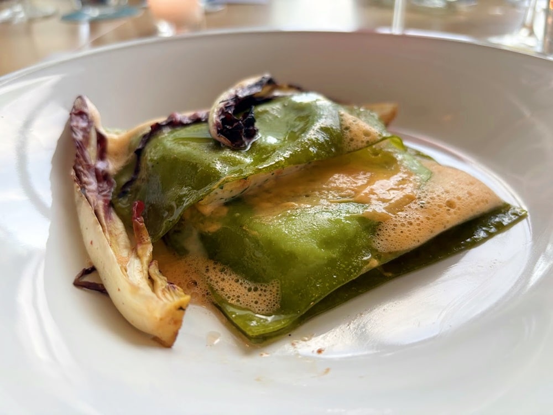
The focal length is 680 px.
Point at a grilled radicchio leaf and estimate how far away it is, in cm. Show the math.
Position in the image: (114, 238)
Opposite edges: (72, 109), (165, 344)
Span in the image = sqrt((165 - 72)^2 + (344 - 109)^2) = 253 px
True span ≈ 5.9 cm
Depth = focal length * true span / span in the image = 680 * 5.9 / 253 = 15.9 cm
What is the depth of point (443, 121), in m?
0.221
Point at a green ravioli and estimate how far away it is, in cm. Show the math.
Position in the image: (314, 242)
Opposite edges: (176, 250), (521, 211)
Span in the image = sqrt((521 - 176)^2 + (250 - 211)^2) = 347 px
True span ≈ 8.4 cm
Depth = focal length * true span / span in the image = 680 * 8.4 / 347 = 16.5 cm
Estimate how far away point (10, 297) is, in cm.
14.0
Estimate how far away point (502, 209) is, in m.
0.183
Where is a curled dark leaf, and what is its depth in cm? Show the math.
Position in the image: (240, 111)
Opposite edges: (215, 138), (272, 78)
Span in the image = sqrt((272 - 215)^2 + (138 - 78)^2) = 83 px
True span ≈ 2.3 cm
Depth = focal length * true span / span in the image = 680 * 2.3 / 83 = 18.8 cm
